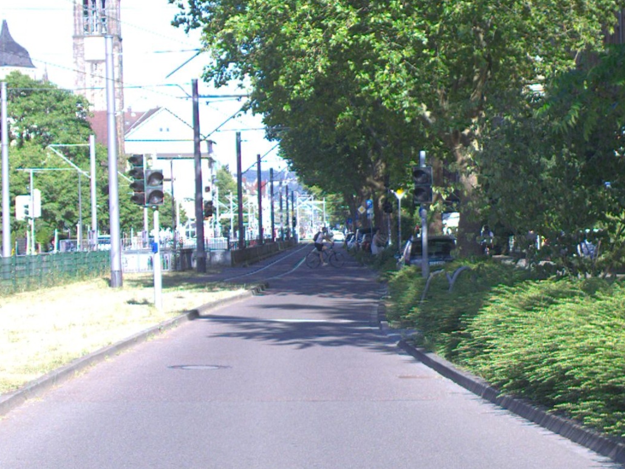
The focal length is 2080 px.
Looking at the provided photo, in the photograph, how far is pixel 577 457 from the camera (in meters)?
15.0

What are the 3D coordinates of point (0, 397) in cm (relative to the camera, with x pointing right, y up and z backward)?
(-296, -153, -1975)

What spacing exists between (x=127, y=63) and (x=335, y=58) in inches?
722

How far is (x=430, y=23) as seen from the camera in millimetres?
43775

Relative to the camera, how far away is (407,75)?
4394cm

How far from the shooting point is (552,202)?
24.2 meters

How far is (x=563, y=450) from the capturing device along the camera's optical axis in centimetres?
1564

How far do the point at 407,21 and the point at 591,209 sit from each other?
19.4 metres

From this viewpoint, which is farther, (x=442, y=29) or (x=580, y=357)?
(x=442, y=29)

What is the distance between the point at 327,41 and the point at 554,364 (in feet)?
89.3

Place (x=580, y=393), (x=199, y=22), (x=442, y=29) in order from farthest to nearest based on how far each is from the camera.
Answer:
(x=199, y=22), (x=442, y=29), (x=580, y=393)

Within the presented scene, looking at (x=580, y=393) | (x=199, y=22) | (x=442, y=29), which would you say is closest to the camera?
(x=580, y=393)

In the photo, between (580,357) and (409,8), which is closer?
(580,357)

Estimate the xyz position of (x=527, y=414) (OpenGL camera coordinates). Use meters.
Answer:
(1.90, -1.57, -18.35)

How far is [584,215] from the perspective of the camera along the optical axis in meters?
25.1

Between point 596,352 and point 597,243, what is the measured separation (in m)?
8.30

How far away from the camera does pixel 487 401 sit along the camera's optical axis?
20.7m

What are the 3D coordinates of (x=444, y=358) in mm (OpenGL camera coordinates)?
(1669, -1563, -26321)

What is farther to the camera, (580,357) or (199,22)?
(199,22)

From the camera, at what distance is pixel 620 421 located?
49.2 ft

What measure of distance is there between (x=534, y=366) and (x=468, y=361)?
688 cm

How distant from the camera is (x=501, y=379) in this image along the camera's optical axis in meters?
21.2

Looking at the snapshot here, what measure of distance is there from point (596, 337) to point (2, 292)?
38.3 metres
